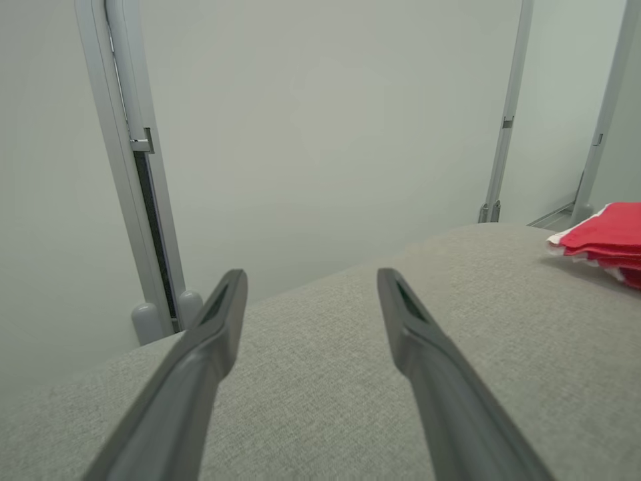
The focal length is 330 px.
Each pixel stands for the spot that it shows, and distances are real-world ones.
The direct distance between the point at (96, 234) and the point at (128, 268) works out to 6.9 cm.
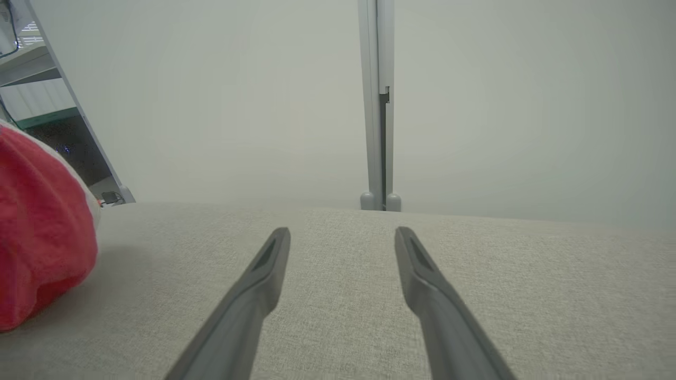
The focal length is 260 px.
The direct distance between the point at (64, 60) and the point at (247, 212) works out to 94.0 cm.
